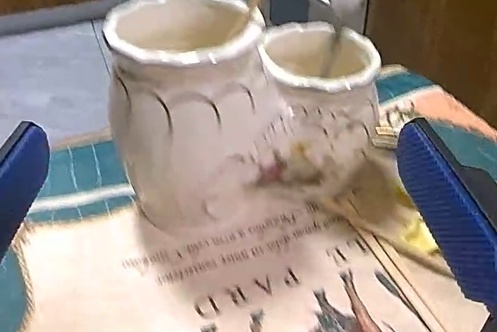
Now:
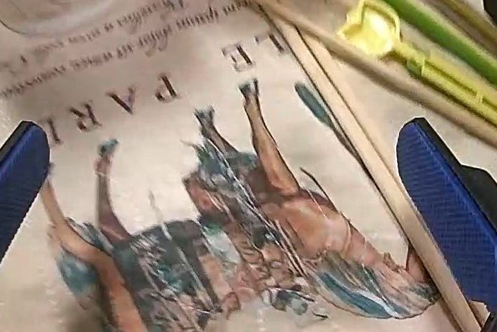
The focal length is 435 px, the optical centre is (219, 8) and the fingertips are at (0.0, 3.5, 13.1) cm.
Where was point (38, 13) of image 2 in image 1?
[194, 222]
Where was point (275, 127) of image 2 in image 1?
[364, 299]
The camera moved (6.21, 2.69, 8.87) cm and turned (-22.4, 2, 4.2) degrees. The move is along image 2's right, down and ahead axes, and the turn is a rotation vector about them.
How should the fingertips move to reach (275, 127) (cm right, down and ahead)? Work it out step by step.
Same point in image 1: (364, 299)
Lens distortion: too large to triangulate
Depth by eye ≈ 15.4 cm
Right of the camera ≈ 2.0 cm
Down from the camera ≈ 4.4 cm
Offset = (right, down, depth) - fingertips = (2.0, 4.4, 15.4) - (0.0, 3.5, 13.1) = (2.0, 0.9, 2.3) cm
Between the fingers? no
